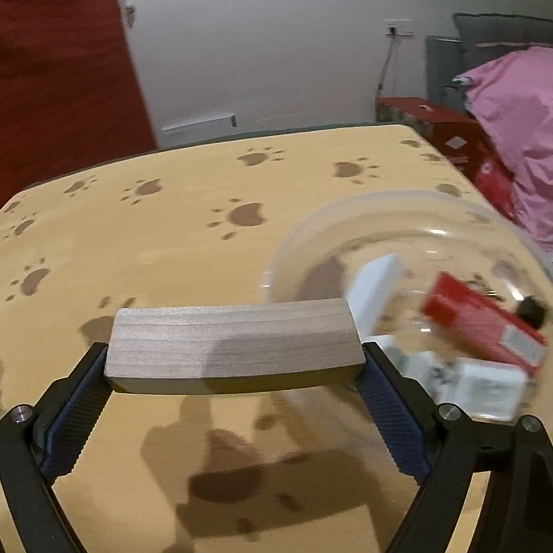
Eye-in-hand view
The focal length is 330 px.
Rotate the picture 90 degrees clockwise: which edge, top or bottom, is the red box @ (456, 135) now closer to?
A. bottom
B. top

A

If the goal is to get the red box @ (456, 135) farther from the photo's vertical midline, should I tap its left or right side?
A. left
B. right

A

